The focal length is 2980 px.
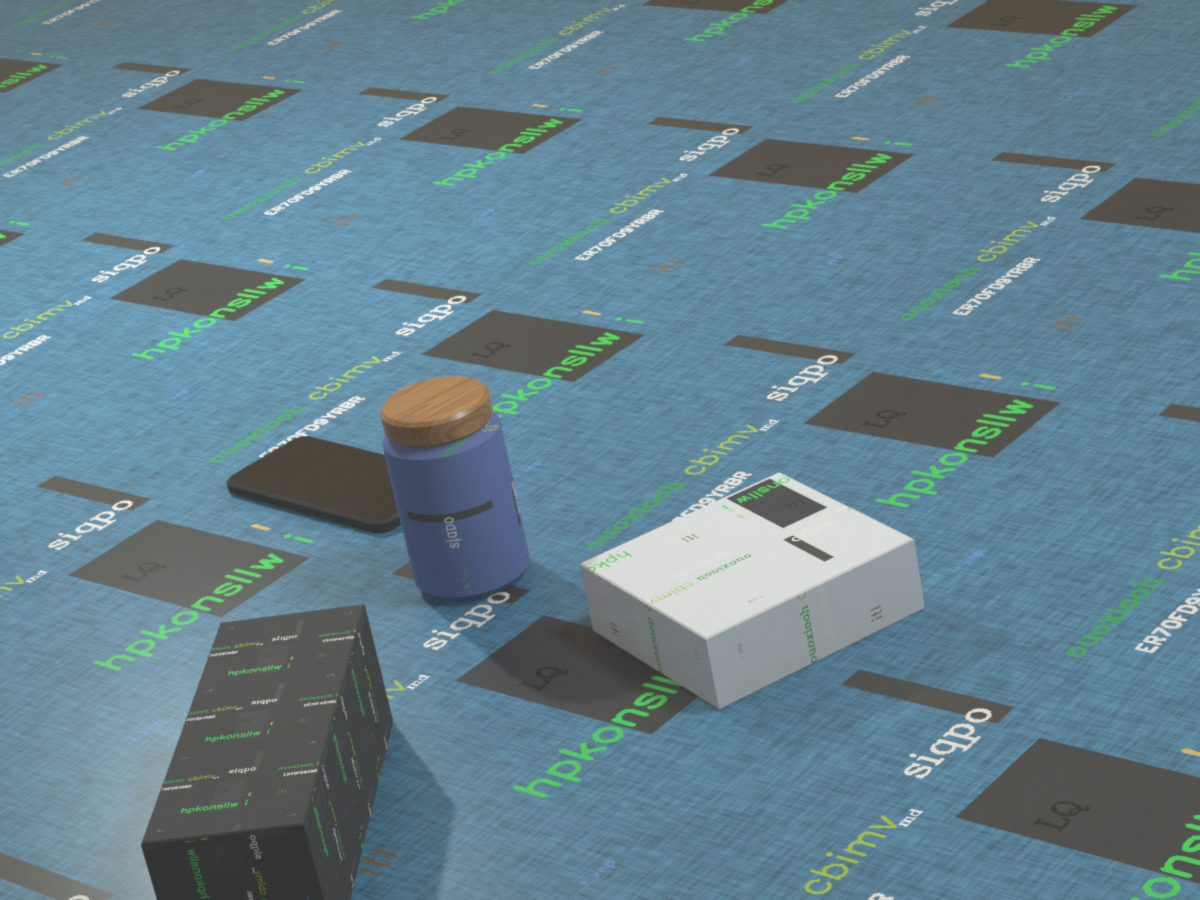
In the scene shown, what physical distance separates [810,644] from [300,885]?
0.31 m

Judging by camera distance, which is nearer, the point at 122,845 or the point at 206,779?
the point at 206,779

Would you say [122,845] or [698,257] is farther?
[698,257]

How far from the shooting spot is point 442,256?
2098 mm

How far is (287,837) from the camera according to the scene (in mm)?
1316

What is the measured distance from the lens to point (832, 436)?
172.6 centimetres

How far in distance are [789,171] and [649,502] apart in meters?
0.50

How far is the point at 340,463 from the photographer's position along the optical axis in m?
1.80

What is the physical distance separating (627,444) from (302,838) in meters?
0.51

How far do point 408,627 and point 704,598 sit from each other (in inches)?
7.74

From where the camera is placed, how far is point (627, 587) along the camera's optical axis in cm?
151.7

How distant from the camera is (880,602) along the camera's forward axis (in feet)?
4.95

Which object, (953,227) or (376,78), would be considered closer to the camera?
(953,227)

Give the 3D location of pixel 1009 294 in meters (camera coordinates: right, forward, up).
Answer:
(0.256, 1.862, 0.097)

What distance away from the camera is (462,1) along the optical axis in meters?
2.65

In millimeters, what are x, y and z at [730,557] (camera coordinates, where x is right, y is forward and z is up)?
(67, 1526, -55)

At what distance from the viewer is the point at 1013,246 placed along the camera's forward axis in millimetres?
1929

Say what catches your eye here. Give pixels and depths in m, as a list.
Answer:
- jar (454, 488): 1.589 m
